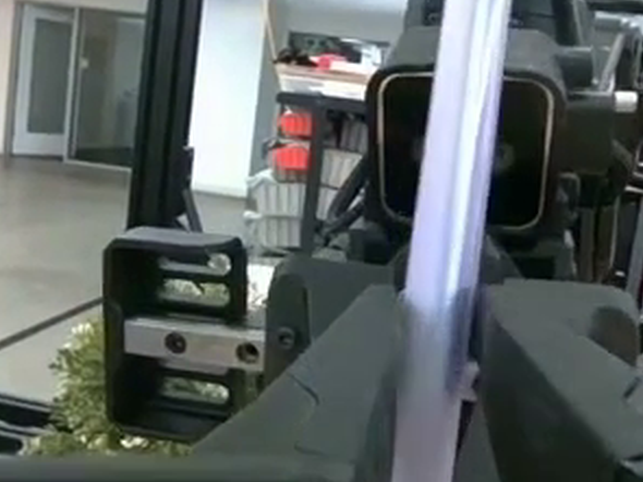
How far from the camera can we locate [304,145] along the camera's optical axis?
263.3 cm

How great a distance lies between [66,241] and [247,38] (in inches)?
71.74

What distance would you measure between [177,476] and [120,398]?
0.17 m

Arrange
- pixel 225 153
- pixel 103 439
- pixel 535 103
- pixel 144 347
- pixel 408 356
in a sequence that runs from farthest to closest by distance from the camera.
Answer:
pixel 225 153
pixel 103 439
pixel 144 347
pixel 535 103
pixel 408 356

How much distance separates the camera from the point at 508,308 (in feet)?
0.31

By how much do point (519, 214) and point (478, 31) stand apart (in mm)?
94

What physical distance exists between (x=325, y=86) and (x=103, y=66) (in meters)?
2.99

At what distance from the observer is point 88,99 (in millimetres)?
5129

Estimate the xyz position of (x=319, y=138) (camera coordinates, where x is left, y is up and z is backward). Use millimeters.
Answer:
(6, 389, -2646)

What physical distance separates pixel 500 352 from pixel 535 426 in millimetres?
13

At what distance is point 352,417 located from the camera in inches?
2.61

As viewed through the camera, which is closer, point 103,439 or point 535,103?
point 535,103

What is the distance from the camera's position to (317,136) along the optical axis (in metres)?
2.63

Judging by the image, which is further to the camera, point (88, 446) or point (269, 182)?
point (269, 182)

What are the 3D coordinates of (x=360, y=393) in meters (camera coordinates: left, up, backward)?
(-0.004, -0.015, -0.071)

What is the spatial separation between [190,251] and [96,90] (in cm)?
528.3

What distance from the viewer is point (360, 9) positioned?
480.0 cm

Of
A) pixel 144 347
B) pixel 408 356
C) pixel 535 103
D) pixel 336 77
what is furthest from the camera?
pixel 336 77

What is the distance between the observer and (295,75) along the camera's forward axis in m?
2.63

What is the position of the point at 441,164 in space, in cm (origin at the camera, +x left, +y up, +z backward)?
(-1.6, 1.1, -9.5)

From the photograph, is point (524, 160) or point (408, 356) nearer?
point (408, 356)

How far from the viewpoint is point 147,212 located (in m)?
0.59

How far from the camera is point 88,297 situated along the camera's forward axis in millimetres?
3579
